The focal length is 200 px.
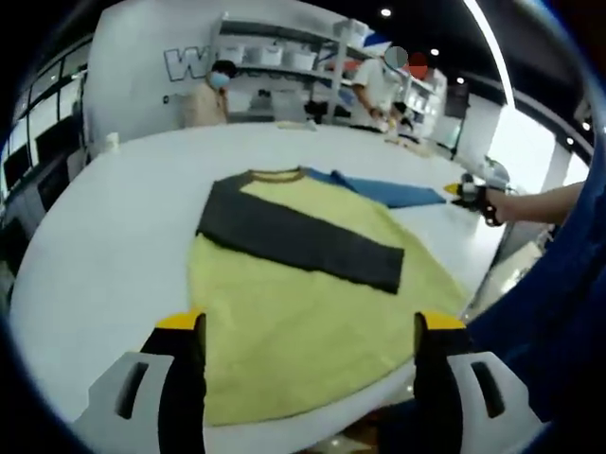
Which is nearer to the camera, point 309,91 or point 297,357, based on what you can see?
point 297,357

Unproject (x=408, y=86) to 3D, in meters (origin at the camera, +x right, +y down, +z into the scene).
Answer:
(1.759, -2.488, 2.573)

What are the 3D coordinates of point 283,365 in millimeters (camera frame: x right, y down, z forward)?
(-22, 123, 150)

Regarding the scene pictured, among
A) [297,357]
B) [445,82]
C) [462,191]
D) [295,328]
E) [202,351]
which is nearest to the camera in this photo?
[202,351]

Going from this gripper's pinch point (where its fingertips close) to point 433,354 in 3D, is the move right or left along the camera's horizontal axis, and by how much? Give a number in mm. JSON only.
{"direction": "right", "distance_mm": 55}

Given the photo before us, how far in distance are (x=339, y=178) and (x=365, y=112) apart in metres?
1.274

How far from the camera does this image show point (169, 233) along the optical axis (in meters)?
0.256

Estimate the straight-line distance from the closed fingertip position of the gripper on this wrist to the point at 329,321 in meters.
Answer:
0.089

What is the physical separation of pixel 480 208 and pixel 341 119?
7.922ft

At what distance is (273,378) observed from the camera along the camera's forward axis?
5.43 inches

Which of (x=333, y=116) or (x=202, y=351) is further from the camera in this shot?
(x=333, y=116)

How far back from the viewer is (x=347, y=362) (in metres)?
0.159

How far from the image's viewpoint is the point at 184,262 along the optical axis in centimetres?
22.2

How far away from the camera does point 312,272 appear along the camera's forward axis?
244mm

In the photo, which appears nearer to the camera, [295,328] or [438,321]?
[438,321]

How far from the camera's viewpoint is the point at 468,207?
42.0cm

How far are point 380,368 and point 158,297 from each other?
0.249 m

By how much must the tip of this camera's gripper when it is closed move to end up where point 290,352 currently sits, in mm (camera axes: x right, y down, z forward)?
(-14, 65, 38)

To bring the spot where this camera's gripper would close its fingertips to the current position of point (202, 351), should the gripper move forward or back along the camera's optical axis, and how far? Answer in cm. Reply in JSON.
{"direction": "back", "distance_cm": 4.6}

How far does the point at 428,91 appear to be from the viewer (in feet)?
9.943

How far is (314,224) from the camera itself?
1.047ft

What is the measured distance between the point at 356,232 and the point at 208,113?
1421 mm

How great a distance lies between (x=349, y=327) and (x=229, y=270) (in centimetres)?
15.0

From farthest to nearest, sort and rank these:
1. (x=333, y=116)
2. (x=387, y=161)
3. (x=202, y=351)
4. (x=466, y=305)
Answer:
(x=333, y=116) > (x=387, y=161) > (x=466, y=305) > (x=202, y=351)

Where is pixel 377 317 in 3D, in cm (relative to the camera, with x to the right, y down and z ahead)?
(7.8, 10.1, 20.4)

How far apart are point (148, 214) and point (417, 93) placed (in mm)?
4579

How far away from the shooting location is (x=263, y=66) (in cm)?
158.0
